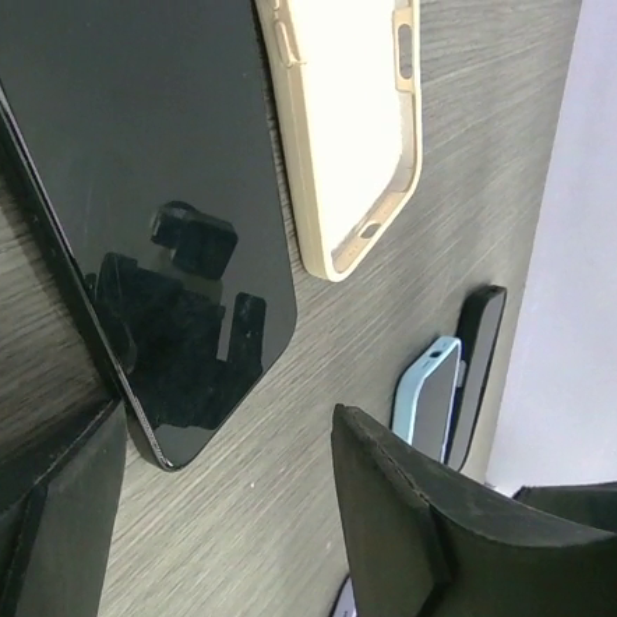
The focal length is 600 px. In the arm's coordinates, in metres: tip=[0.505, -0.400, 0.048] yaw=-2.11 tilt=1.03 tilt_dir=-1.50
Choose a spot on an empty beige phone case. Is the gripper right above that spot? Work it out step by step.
Empty beige phone case: at (344, 112)
Spot straight below the gripper: (179, 395)
Error right in the image ~ 0.071 m
Error up in the image ~ 0.070 m
Image right, in the arm's axes = (cos(yaw), sin(yaw)) = (cos(-2.11), sin(-2.11)) = (-0.513, -0.858)
Image up, in the arm's axes = (-sin(yaw), cos(yaw)) = (0.858, -0.513)
Move = error right * image right + error up * image up = 0.071 * (-0.513, -0.858) + 0.070 * (0.858, -0.513) = (0.024, -0.097) m
Target = tip + move = (0.505, -0.400) + (0.024, -0.097) = (0.529, -0.497) m
Distance to move = sqrt(0.024**2 + (-0.097)**2) = 0.100 m
Lined up (within 0.02 m)? 0.100 >= 0.02, so no
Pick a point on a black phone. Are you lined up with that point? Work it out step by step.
Black phone: at (133, 183)
Spot straight below the gripper: (179, 395)
Error right in the image ~ -0.016 m
Error up in the image ~ 0.056 m
Image right, in the arm's axes = (cos(yaw), sin(yaw)) = (cos(-2.11), sin(-2.11)) = (-0.513, -0.858)
Image up, in the arm's axes = (-sin(yaw), cos(yaw)) = (0.858, -0.513)
Move = error right * image right + error up * image up = -0.016 * (-0.513, -0.858) + 0.056 * (0.858, -0.513) = (0.056, -0.015) m
Target = tip + move = (0.505, -0.400) + (0.056, -0.015) = (0.561, -0.415) m
Distance to move = sqrt(0.056**2 + (-0.015)**2) = 0.058 m
Lined up (within 0.02 m)? 0.058 >= 0.02, so no
